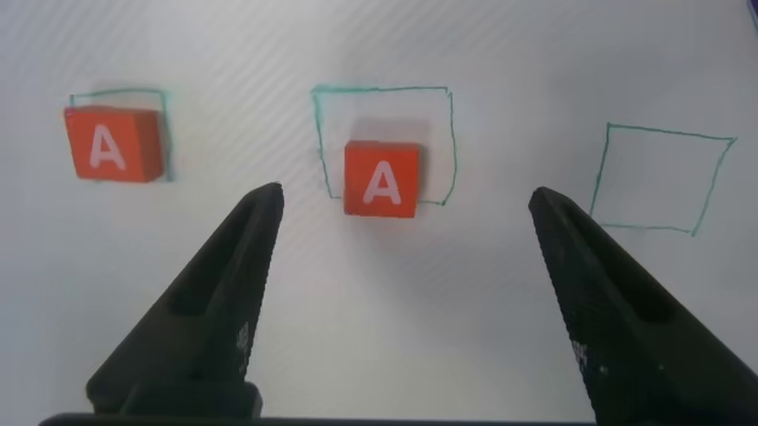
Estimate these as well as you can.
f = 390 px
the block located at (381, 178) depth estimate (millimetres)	156
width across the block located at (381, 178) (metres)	0.030
